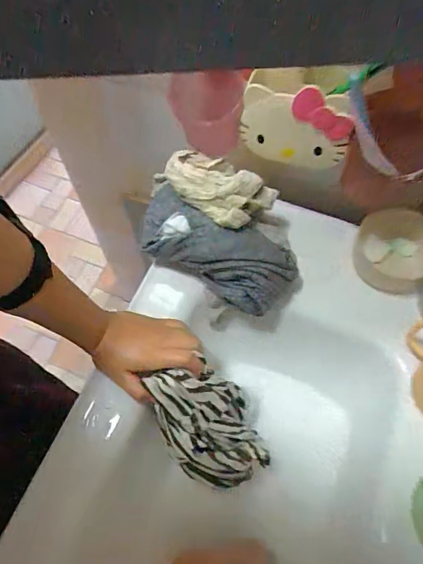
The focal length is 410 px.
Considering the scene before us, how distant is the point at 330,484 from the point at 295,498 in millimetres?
52

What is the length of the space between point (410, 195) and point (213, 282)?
0.271m

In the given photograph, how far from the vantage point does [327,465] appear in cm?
54.5

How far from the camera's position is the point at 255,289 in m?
0.504

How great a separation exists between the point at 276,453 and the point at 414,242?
35.2 centimetres

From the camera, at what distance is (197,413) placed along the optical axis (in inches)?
18.81

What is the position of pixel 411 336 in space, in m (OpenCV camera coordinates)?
(0.248, 0.068, 0.507)

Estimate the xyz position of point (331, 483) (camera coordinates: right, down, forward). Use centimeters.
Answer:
(15.8, 26.7, 53.4)

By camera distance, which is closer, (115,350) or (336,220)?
(115,350)

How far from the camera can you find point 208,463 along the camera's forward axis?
0.490 metres

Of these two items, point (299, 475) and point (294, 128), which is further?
point (299, 475)

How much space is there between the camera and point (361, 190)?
0.527 metres

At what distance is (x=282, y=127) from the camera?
48.2 centimetres

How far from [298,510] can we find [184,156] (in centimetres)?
48.1

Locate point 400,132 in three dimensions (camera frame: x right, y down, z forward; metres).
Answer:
(0.205, -0.162, 0.450)

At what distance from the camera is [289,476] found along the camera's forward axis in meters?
0.558

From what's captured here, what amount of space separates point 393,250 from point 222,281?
0.843 feet

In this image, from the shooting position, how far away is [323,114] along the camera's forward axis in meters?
0.447

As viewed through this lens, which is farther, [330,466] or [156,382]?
[330,466]

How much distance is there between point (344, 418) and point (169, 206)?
36.9 centimetres

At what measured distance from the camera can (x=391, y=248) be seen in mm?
578
